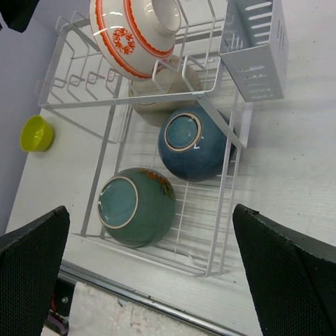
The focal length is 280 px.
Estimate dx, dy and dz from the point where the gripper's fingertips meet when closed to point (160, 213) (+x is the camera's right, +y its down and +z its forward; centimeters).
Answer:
(-0.4, 5.7, 32.1)

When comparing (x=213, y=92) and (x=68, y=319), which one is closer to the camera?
(x=213, y=92)

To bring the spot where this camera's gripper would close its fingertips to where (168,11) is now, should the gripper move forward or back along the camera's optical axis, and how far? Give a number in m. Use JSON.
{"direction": "forward", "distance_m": 0.135}

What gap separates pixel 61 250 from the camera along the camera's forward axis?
5.27 inches

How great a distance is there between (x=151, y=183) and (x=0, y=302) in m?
0.397

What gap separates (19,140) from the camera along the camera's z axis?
86.4 centimetres

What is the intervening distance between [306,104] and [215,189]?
0.214 m

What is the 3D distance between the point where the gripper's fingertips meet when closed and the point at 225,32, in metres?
0.233

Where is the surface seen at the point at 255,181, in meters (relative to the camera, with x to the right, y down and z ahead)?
(0.152, 0.024, 0.490)

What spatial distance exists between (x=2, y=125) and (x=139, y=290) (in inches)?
25.52

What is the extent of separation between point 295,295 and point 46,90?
1.449ft

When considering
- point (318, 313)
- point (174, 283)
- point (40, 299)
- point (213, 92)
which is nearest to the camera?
point (318, 313)

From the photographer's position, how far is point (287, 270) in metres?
0.093

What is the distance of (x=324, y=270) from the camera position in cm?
7.4

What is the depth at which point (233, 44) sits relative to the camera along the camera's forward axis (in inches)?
12.28

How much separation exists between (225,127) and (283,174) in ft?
0.540

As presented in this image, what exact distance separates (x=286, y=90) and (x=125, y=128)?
35.8 centimetres

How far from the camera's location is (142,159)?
2.039ft

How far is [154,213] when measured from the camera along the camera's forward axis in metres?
0.464

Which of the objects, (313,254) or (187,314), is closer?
(313,254)

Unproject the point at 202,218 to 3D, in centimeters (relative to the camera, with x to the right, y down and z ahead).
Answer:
(6.3, 9.3, 51.6)

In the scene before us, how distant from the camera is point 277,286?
0.100 metres

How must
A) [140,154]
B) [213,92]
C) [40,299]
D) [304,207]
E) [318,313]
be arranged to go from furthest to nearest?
[140,154], [304,207], [213,92], [40,299], [318,313]

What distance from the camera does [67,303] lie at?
602 mm

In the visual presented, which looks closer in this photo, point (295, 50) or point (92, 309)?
point (295, 50)

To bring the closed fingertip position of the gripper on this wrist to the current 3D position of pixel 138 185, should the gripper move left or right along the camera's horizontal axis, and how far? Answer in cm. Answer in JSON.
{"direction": "left", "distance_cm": 4.1}

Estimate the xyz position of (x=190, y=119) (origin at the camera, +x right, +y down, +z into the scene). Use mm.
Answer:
(36, -78, 448)
